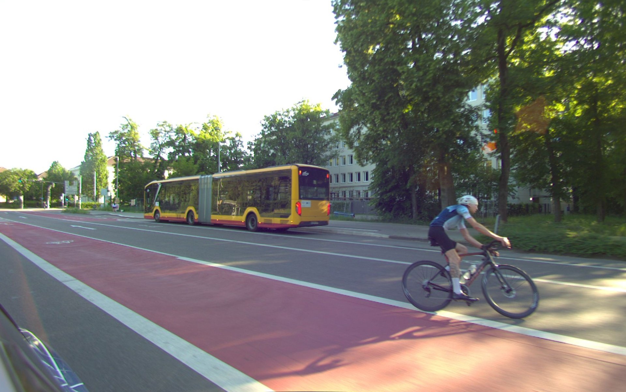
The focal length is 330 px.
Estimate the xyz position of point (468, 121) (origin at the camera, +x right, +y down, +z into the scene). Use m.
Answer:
(8.00, -3.58, 16.28)

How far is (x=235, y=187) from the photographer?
59.5ft

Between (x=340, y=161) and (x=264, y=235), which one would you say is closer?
(x=264, y=235)

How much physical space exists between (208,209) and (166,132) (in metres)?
53.9

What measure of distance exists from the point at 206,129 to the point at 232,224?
54944mm

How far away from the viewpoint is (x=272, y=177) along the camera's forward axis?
15944 millimetres

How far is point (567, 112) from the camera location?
2542cm

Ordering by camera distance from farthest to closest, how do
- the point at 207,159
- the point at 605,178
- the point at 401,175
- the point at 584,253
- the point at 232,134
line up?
the point at 232,134
the point at 207,159
the point at 605,178
the point at 401,175
the point at 584,253

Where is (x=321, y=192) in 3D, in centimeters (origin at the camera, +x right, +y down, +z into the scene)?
(66, -9, 1601)

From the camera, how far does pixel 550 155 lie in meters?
28.2

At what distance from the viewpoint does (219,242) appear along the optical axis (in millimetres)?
12049

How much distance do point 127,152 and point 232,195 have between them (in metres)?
47.1

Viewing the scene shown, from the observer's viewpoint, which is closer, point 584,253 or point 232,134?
point 584,253

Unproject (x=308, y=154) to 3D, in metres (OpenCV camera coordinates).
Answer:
(0.09, -5.96, 48.85)

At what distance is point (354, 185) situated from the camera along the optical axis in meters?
58.2

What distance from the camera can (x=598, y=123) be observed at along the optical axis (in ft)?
77.6

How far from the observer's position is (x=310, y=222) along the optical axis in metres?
15.5

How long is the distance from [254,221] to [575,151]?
76.8ft

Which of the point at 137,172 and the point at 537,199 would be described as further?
the point at 137,172

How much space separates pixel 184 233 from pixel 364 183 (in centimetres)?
4355

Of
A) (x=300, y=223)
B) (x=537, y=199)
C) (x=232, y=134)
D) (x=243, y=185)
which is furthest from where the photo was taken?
(x=232, y=134)

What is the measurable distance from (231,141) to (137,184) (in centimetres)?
2104

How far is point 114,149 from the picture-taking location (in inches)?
2484
